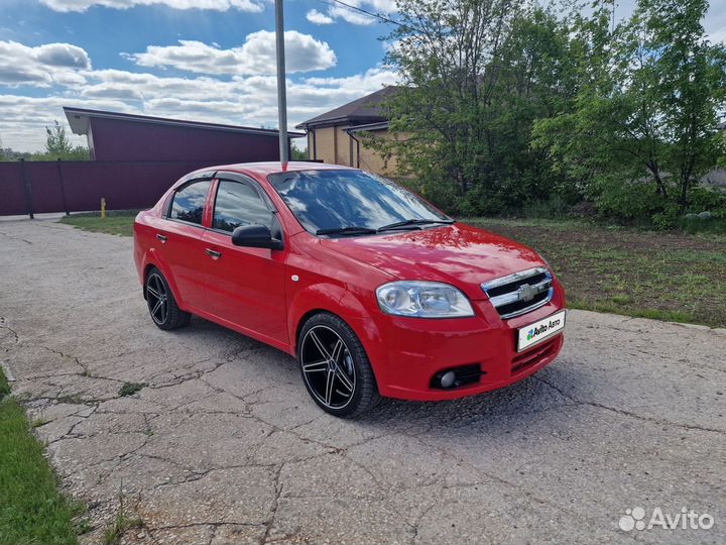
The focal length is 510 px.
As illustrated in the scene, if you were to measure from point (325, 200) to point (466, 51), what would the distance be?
1202 centimetres

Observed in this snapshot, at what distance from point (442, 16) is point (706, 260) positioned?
972 centimetres

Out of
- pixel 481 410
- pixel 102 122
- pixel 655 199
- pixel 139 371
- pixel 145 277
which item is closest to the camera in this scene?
pixel 481 410

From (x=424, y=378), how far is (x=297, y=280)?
1.11 meters

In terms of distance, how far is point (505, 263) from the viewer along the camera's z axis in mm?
3285

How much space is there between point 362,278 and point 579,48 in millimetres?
11578

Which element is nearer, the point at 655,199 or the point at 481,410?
the point at 481,410

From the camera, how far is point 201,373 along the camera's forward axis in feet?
13.5

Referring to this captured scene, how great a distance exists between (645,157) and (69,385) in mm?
11496

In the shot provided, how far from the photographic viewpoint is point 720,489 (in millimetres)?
2490

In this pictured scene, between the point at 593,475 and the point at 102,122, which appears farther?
the point at 102,122

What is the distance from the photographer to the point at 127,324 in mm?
5473

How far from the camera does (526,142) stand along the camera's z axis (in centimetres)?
1395

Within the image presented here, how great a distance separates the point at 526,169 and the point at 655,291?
9.20m

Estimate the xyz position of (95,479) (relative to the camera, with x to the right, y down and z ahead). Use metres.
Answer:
(-1.43, 1.11, 2.71)

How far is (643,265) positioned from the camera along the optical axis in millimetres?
7262

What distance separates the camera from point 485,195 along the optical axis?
14.6 meters

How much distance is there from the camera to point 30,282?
301 inches

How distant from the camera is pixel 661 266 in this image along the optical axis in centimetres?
713

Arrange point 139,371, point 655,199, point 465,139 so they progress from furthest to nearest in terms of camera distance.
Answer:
1. point 465,139
2. point 655,199
3. point 139,371

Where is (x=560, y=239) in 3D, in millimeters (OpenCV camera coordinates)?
(3844, -639, 9898)

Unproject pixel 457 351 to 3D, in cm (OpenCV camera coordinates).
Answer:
(53, 45, 287)

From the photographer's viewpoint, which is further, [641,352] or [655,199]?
[655,199]
